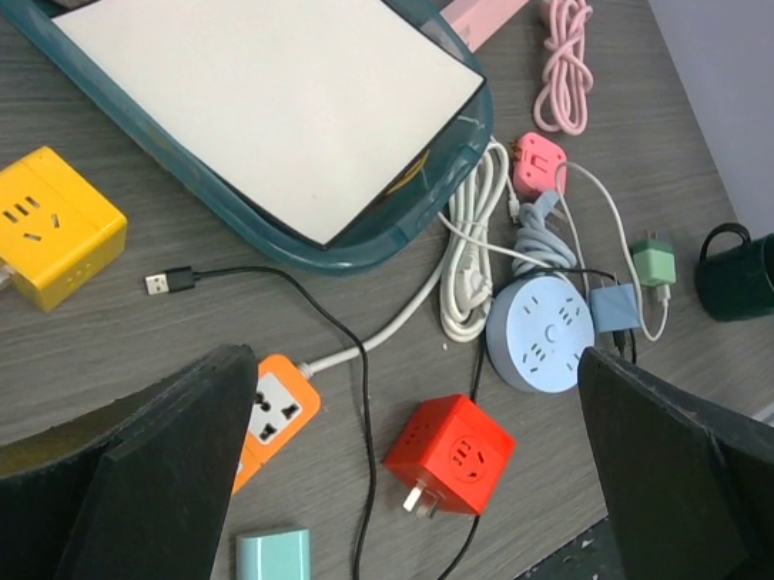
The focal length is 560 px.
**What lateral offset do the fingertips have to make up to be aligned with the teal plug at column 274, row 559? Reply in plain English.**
The off-center distance of the teal plug at column 274, row 559 from the gripper centerline is 8.8 cm to the left.

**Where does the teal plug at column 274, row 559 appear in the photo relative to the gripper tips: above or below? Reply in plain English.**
The teal plug at column 274, row 559 appears below the gripper tips in the photo.

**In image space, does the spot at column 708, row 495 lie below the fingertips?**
Yes.

